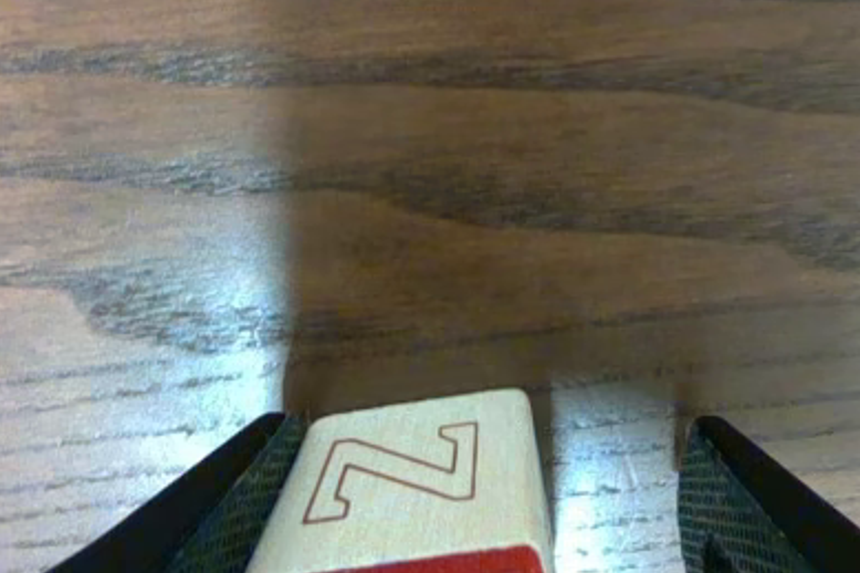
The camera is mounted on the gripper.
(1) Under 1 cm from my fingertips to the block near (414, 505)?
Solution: no
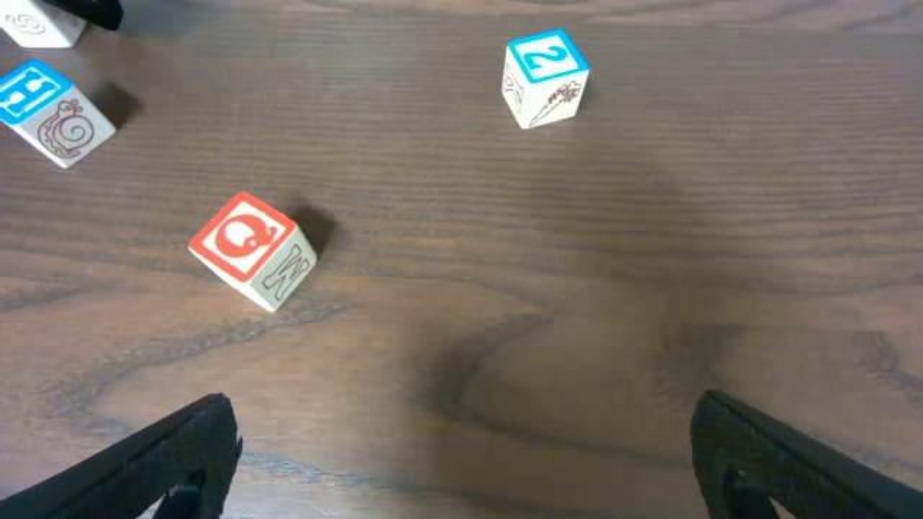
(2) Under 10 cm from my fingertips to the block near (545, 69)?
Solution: no
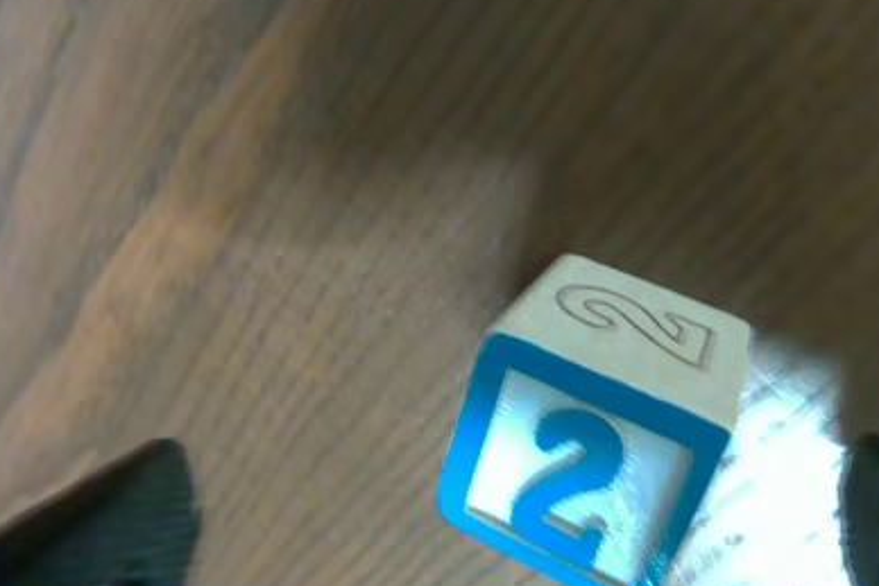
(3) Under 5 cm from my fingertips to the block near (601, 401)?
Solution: yes
